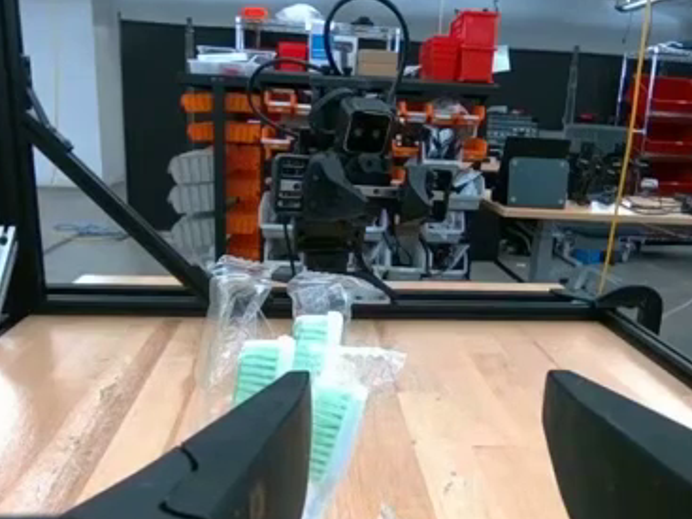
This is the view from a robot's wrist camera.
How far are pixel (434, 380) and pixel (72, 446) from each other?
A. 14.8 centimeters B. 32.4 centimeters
B

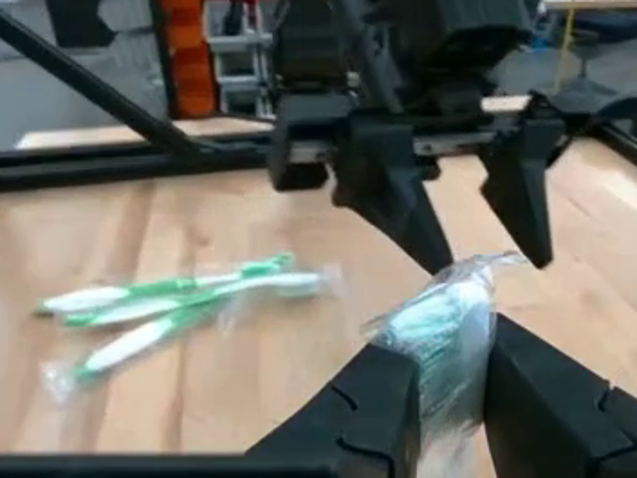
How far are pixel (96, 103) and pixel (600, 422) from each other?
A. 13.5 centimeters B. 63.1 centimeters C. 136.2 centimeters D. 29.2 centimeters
B

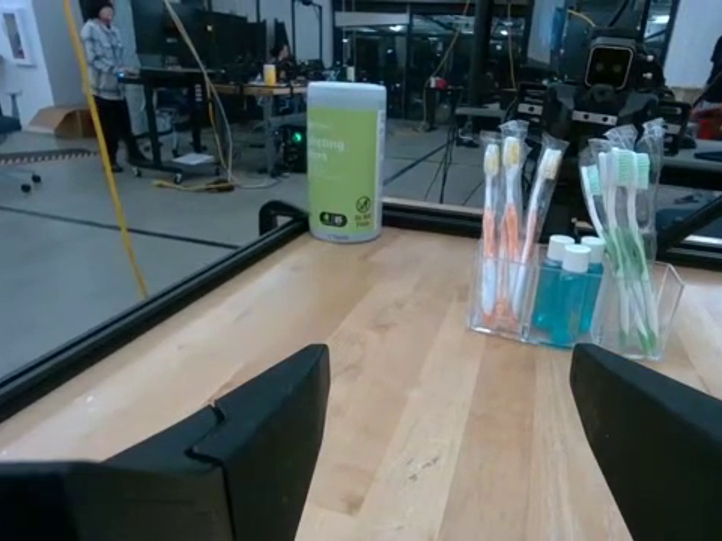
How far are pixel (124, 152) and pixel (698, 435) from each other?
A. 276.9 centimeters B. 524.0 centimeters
B

